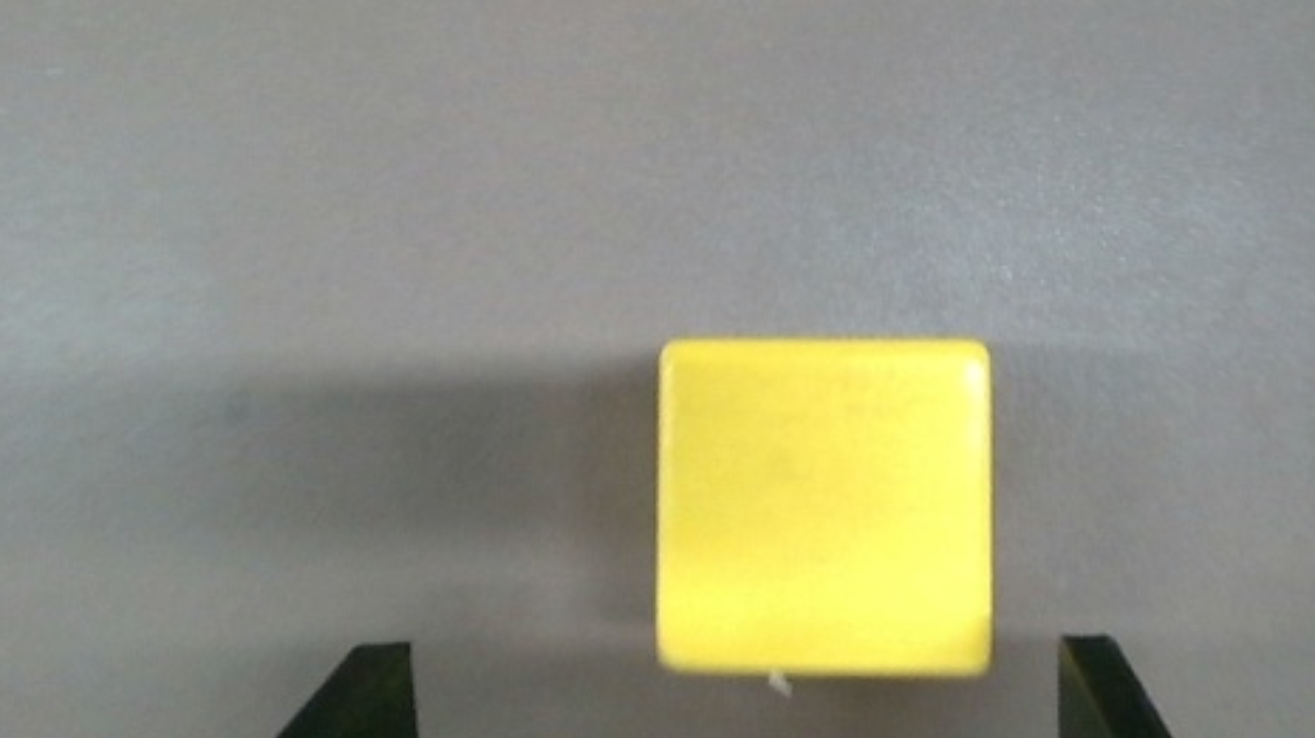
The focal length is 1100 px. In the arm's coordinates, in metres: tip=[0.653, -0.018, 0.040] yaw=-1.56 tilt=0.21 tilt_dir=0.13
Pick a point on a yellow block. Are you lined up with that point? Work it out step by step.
Yellow block: pixel (824, 467)
Spot straight below the gripper: (738, 659)
Gap right in the image: about 0.013 m
Gap up in the image: about 0.028 m
Image right, in the arm's axes = (cos(yaw), sin(yaw)) = (cos(-1.56), sin(-1.56)) = (0.011, -1.000)
Image up, in the arm's axes = (-sin(yaw), cos(yaw)) = (1.000, 0.011)
Move = gap right * image right + gap up * image up = 0.013 * (0.011, -1.000) + 0.028 * (1.000, 0.011) = (0.028, -0.013) m
Target = tip + move = (0.653, -0.018) + (0.028, -0.013) = (0.681, -0.031) m
Length of the move = sqrt(0.028^2 + (-0.013)^2) = 0.031 m
Lined up (within 0.02 m)? 0.031 >= 0.02, so no
